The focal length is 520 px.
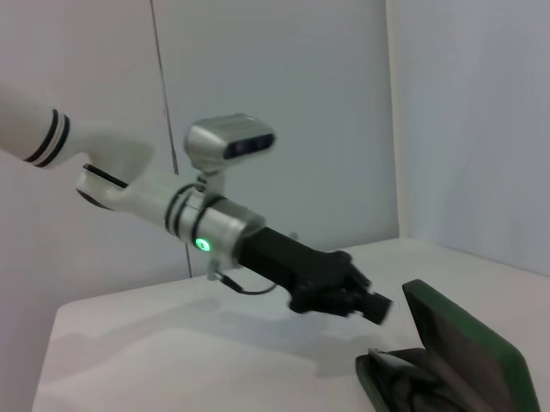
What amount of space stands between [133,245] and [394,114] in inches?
18.86

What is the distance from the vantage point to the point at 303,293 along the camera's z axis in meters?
0.438

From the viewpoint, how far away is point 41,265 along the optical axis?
72.1cm

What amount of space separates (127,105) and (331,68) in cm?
32.2

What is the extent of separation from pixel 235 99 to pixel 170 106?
0.098 metres

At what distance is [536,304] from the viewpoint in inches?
23.03

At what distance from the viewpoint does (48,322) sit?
739 millimetres

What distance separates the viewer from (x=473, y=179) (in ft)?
2.443

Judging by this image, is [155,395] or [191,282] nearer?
[155,395]

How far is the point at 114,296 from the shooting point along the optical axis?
74.0cm

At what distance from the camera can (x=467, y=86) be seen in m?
0.722

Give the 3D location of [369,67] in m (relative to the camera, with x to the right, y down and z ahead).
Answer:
(0.145, -0.231, 0.858)

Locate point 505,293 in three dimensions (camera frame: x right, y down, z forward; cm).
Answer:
(26.7, 10.3, 62.4)

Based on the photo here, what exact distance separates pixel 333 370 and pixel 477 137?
409mm

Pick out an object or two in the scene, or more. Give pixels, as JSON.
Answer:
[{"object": "open case", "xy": [468, 356]}]

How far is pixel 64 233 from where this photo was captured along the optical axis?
72.3cm

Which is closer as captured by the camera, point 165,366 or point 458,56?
point 165,366
